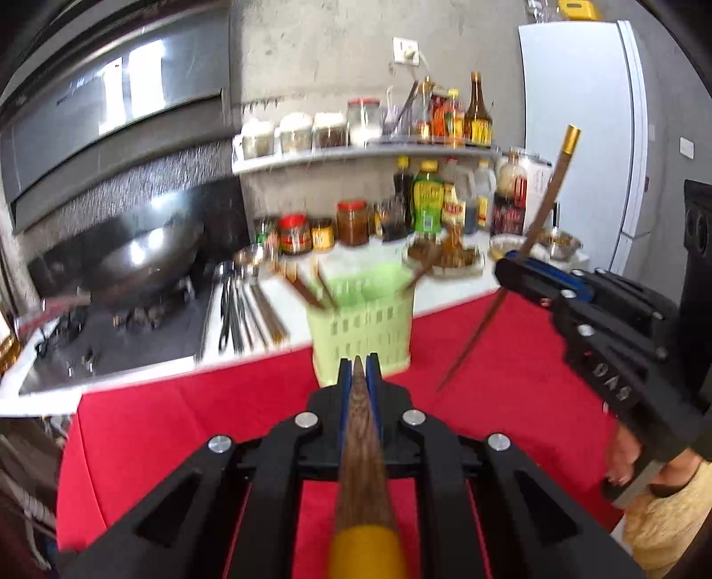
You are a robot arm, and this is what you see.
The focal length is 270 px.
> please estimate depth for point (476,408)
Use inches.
12.9 inches
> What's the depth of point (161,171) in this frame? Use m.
0.555 metres
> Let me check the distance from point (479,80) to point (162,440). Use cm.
116.4 centimetres
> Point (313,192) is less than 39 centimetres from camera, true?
no
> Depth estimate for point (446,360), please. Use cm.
40.8 centimetres
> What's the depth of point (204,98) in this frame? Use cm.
47.3 centimetres
